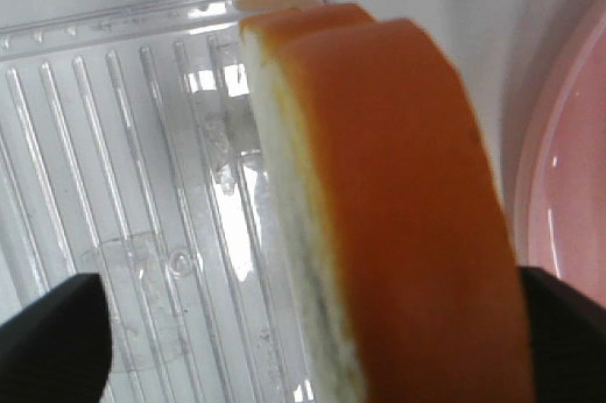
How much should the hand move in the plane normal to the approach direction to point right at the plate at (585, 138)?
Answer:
9.5 cm right and 1.1 cm up
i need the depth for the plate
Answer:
around 19.4 cm
